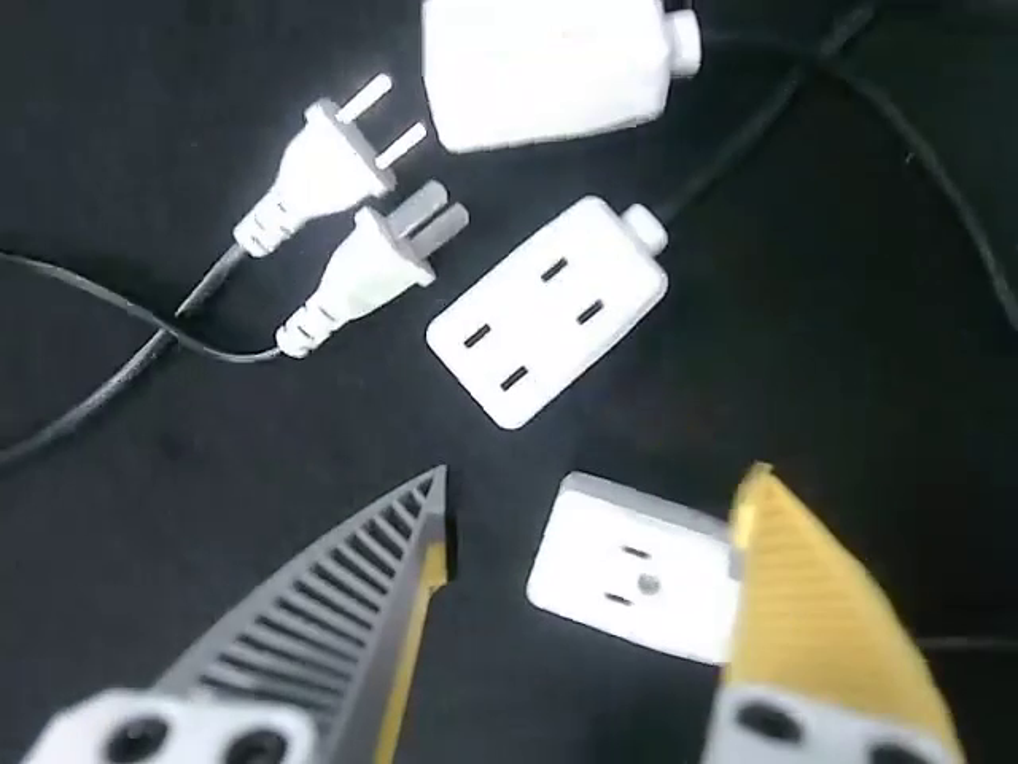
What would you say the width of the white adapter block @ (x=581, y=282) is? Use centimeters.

2.9 cm

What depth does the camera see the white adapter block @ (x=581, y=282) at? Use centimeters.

15.3 cm

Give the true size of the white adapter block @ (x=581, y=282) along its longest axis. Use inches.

2.2 in

